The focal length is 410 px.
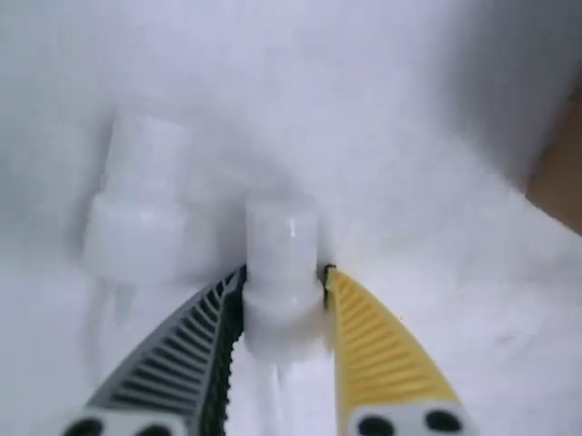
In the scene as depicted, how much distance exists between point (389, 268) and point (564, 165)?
0.167ft

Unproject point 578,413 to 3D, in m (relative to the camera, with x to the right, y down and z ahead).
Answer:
(0.101, 0.068, 0.143)

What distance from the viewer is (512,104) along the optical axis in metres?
0.105

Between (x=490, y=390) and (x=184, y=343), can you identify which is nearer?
(x=184, y=343)

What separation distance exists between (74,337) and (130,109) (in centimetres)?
7.1

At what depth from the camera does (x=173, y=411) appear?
0.078 m

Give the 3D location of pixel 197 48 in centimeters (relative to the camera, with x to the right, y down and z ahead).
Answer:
(-2.2, -4.1, 9.7)

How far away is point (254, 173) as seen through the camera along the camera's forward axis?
4.26 inches

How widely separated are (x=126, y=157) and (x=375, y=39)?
0.065 metres

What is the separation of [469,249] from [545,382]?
6.0cm

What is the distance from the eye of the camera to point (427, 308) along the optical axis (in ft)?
0.409

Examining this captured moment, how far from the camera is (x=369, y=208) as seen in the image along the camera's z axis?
0.113 m

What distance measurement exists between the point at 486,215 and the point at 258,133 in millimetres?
67

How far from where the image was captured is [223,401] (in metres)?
0.088

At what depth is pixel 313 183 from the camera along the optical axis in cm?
11.0

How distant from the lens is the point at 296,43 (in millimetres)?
98

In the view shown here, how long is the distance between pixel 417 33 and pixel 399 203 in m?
0.042

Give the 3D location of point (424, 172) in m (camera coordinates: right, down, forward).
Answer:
(0.035, -0.013, 0.110)

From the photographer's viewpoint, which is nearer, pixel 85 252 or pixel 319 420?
pixel 85 252

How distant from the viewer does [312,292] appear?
0.109 metres

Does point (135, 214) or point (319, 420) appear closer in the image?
point (135, 214)
